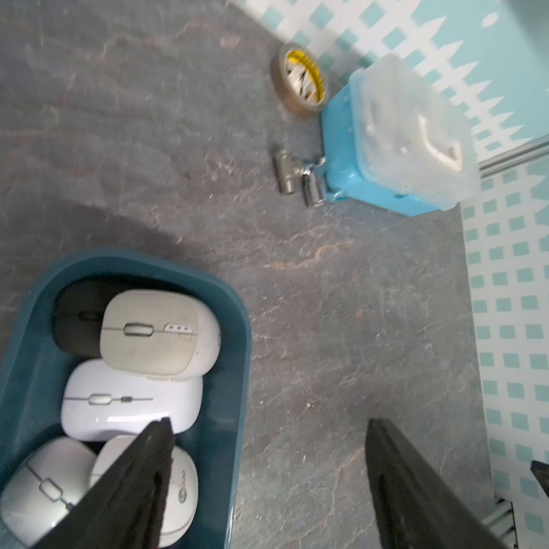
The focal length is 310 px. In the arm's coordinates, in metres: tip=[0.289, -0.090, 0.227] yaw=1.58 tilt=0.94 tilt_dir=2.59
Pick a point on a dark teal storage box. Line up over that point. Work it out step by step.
Dark teal storage box: pixel (20, 422)
Where the gripper would land: (123, 394)
Error right in the image ≈ -0.062 m
Error up in the image ≈ -0.015 m
Image right, in the arm's axes = (cos(yaw), sin(yaw)) = (cos(1.58), sin(1.58)) = (-0.009, 1.000)
Image up, in the arm's axes = (-sin(yaw), cos(yaw)) = (-1.000, -0.009)
Move = error right · image right + error up · image up = -0.062 · (-0.009, 1.000) + (-0.015) · (-1.000, -0.009) = (0.016, -0.062) m
New position = tip + move = (0.289, -0.090) + (0.016, -0.062) = (0.305, -0.152) m
Length of the move = √(0.016² + (-0.062)²) = 0.064 m
Already lined up (within 0.02 m)? 0.064 ≥ 0.02, so no
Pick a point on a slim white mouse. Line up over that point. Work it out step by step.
Slim white mouse: pixel (111, 401)
Where the gripper would land: (123, 394)
Error right in the image ≈ -0.007 m
Error up in the image ≈ -0.004 m
Image right, in the arm's axes = (cos(yaw), sin(yaw)) = (cos(1.58), sin(1.58)) = (-0.009, 1.000)
Image up, in the arm's axes = (-sin(yaw), cos(yaw)) = (-1.000, -0.009)
Move = error right · image right + error up · image up = -0.007 · (-0.009, 1.000) + (-0.004) · (-1.000, -0.009) = (0.004, -0.007) m
New position = tip + move = (0.289, -0.090) + (0.004, -0.007) = (0.293, -0.097) m
Length of the move = √(0.004² + (-0.007)²) = 0.008 m
Already lined up (within 0.02 m)? 0.008 < 0.02, so yes
